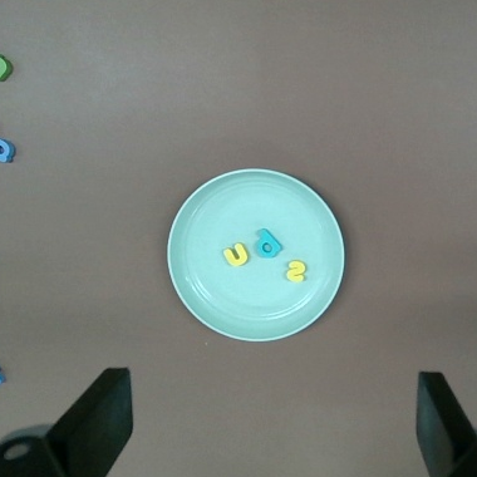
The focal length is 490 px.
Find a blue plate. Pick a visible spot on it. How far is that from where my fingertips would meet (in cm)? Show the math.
Where the fingertips would meet: at (278, 382), depth ≈ 16.4 cm
Blue plate: at (252, 300), depth ≈ 57.3 cm
Forward = object depth - fingertip depth = 57.3 - 16.4 = 40.9 cm
Right of the fingertips ≈ -5.7 cm
Down from the fingertips ≈ 5.2 cm
Total distance = sqrt(forward^2 + right^2 + down^2) = sqrt(40.9^2 + (-5.7)^2 + 5.2^2) = 41.6 cm
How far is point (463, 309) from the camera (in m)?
0.58
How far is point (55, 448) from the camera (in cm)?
11.2
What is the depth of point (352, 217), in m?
0.56
